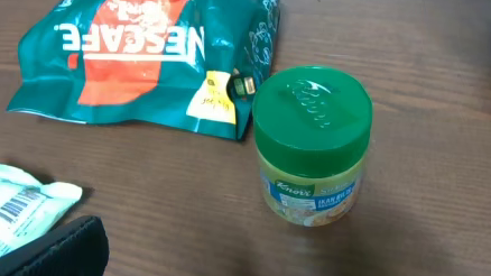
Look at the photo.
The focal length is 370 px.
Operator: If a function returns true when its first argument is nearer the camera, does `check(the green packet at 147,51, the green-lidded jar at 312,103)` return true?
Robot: no
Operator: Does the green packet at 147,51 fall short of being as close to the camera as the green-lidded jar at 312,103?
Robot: yes
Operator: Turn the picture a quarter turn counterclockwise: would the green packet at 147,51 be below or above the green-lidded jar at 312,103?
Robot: below
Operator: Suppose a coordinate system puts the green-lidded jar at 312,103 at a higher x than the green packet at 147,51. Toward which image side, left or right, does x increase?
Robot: right
